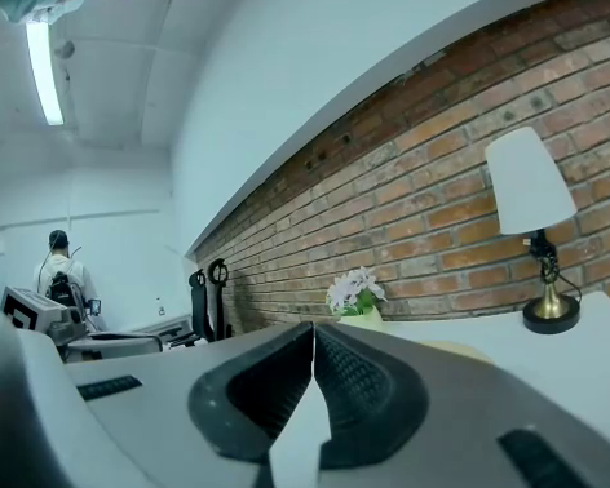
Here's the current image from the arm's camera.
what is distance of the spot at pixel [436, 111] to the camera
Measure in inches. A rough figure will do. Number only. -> 15
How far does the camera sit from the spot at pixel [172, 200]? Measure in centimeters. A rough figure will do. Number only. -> 248
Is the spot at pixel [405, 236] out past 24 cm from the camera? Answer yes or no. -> Yes.
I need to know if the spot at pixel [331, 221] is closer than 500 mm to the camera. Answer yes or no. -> No.
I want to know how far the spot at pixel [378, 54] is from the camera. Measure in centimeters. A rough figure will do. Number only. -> 33
